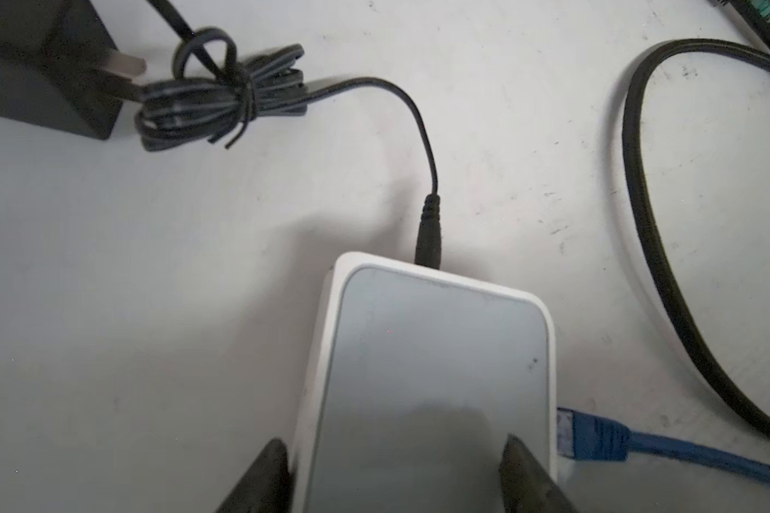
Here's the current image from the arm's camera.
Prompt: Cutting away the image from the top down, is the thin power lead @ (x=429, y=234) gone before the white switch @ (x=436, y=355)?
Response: Yes

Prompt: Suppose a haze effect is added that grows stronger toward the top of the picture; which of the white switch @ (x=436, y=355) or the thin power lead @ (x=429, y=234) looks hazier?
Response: The thin power lead

